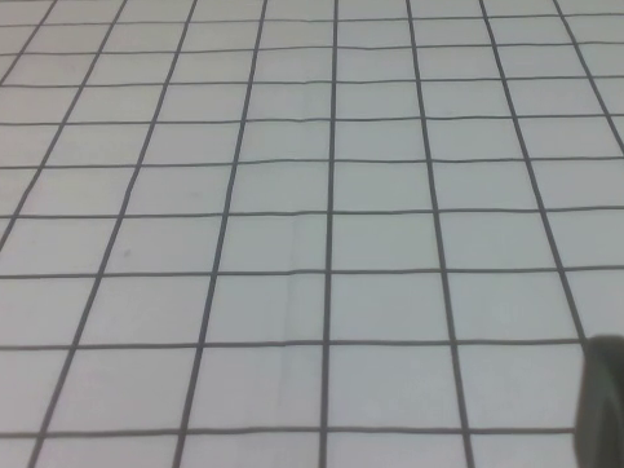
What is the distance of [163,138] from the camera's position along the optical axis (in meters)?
0.394

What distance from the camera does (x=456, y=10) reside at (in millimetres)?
487

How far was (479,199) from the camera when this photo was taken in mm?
345

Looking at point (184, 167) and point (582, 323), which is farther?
point (184, 167)

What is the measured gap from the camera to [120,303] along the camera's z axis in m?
0.308

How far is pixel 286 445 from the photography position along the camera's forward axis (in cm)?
25.4

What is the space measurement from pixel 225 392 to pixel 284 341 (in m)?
0.030

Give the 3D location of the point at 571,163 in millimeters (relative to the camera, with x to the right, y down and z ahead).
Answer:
(121, -33, 362)

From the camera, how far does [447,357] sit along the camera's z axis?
0.913 feet

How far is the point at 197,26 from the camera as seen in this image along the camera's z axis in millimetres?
486

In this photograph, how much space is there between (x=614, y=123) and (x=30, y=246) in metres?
0.280

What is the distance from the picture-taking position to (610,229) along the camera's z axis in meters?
0.326

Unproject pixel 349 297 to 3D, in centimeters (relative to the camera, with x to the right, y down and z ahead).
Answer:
(1.5, 2.5, 30.3)

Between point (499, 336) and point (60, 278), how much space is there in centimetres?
17.5

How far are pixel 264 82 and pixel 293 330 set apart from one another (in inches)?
7.30

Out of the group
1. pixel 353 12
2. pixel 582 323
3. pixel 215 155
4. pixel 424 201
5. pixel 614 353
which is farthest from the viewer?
pixel 353 12

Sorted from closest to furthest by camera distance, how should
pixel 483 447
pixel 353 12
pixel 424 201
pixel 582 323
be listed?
pixel 483 447 → pixel 582 323 → pixel 424 201 → pixel 353 12

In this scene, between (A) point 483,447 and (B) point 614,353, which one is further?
(A) point 483,447

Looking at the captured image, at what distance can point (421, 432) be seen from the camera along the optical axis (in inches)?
10.04

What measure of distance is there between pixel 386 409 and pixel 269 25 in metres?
0.295

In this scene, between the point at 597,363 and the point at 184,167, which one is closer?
the point at 597,363

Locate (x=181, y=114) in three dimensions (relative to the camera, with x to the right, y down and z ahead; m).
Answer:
(-0.068, -0.062, 0.411)

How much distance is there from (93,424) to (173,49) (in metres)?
0.264
